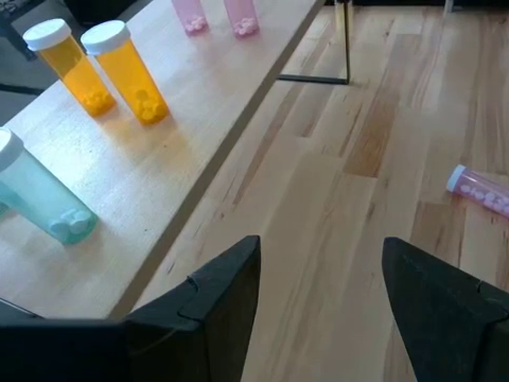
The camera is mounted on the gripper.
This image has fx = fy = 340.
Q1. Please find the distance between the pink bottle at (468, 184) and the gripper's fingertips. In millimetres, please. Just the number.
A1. 261

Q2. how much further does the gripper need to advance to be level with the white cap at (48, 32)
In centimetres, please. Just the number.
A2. 13.6

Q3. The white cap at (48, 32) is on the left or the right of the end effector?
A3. left

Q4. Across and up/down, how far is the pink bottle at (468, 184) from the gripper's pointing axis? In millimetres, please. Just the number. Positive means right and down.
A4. [149, 46]

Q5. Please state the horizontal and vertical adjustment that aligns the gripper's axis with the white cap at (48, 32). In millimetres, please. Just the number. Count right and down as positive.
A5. [-166, -78]

